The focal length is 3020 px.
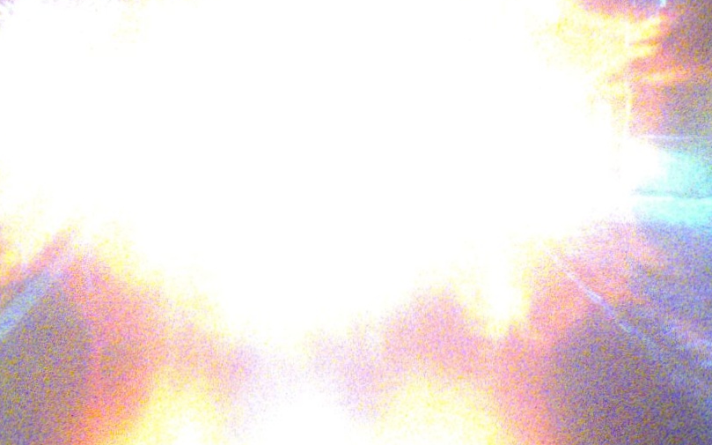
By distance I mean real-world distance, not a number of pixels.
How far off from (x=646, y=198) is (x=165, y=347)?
1367 cm

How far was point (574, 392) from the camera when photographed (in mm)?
13199

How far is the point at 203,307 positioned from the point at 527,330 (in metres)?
1.64

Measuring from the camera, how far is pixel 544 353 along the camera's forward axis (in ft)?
49.7

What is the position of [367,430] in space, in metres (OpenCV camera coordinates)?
(0.06, 1.06, 15.49)

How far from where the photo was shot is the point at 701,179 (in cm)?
2776

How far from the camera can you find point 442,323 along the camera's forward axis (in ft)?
50.6

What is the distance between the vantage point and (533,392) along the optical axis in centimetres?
1312

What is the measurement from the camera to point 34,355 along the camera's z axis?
1478cm

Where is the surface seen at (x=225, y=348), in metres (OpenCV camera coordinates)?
(-0.67, 0.64, 15.45)

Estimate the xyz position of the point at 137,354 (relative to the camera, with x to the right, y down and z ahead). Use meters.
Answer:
(-1.07, 0.64, 14.84)

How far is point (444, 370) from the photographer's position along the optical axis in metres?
15.1

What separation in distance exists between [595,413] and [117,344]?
3.19 m

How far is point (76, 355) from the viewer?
48.0 ft

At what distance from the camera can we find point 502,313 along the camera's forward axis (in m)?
15.4
